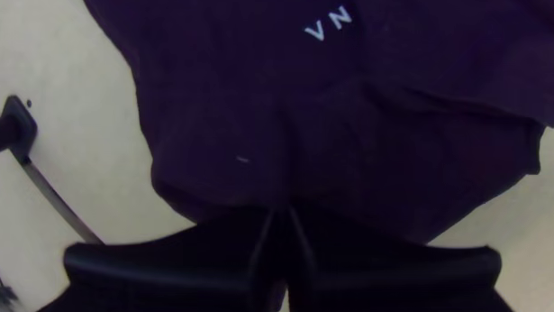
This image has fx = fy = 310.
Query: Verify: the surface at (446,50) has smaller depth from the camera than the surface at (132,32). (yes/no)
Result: yes
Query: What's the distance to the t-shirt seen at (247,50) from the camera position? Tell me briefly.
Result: Relative to the camera, the t-shirt seen at (247,50) sits at a depth of 15.0cm.
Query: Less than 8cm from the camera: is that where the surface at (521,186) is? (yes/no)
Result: no
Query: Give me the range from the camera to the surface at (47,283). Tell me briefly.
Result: The camera is separated from the surface at (47,283) by 26.9cm.
